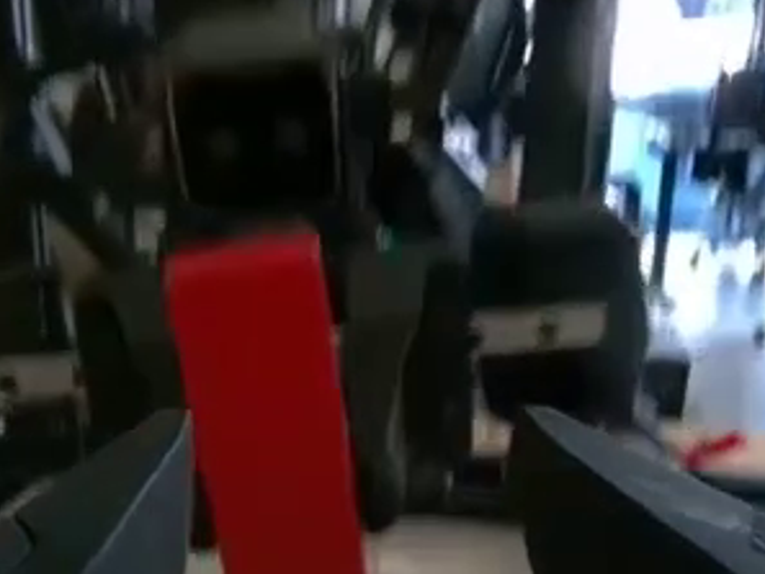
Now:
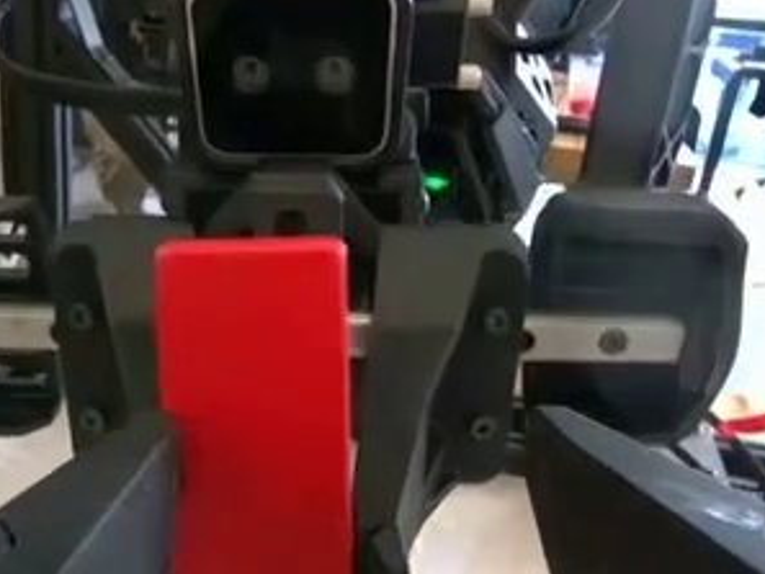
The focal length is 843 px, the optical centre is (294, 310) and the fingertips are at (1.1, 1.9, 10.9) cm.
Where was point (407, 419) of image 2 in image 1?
[383, 386]
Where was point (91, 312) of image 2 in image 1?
[114, 339]
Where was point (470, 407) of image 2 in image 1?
[435, 394]
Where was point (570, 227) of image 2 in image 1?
[499, 238]
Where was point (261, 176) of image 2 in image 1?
[239, 222]
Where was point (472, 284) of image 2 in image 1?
[423, 281]
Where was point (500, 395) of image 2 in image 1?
[460, 377]
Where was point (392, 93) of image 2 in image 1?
[339, 147]
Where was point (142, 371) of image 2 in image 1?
[164, 375]
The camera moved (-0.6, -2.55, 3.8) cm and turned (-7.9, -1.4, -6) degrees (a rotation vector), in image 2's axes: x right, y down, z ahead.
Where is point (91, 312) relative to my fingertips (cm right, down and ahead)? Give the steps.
In image 1: (114, 339)
Lens distortion: small
With the camera's turn undone = (114, 339) rotated by (7.9, 1.4, 6) degrees = (138, 205)
Shift in y = 205 - 312 = -107 px
Pixels from centre = 205 - 310 = -105 px
Depth = (focal length * move down - pixels from centre * move ahead) / shift = (843 * (-2.55) - (-105) * 3.8) / (-107) = (-2149.65 - (-399)) / (-107) = -1750.65 / (-107) = 16.4 cm
Right of the camera = (x - centre x) * depth / focal length = (91 - 294) * 16.4 / 843 = -3.9 cm
Down from the camera = (y - centre y) * depth / focal length = (312 - 310) * 16.4 / 843 = 0.0 cm
From the fingertips = (right, down, depth) - fingertips = (-3.9, 0.0, 16.4) - (1.1, 1.9, 10.9) = (-5.0, -1.9, 5.5) cm
Would closing now pinch that exact spot? no
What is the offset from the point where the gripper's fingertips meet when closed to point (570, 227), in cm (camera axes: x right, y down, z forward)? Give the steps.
In image 1: (499, 238)
Lens distortion: small
With the camera's turn undone = (499, 238) rotated by (7.9, 1.4, 6) degrees = (538, 142)
Shift in y = 142 - 227 = -85 px
Pixels from centre = 142 - 310 = -168 px
Depth = (focal length * move down - pixels from centre * move ahead) / shift = (843 * (-2.55) - (-168) * 3.8) / (-85) = (-2149.65 - (-638.4)) / (-85) = -1511.25 / (-85) = 17.8 cm
Right of the camera = (x - centre x) * depth / focal length = (570 - 294) * 17.8 / 843 = 5.8 cm
Down from the camera = (y - centre y) * depth / focal length = (227 - 310) * 17.8 / 843 = -1.8 cm
From the fingertips = (right, down, depth) - fingertips = (5.8, -1.8, 17.8) - (1.1, 1.9, 10.9) = (4.7, -3.7, 6.9) cm
Would closing now pinch that exact spot? no
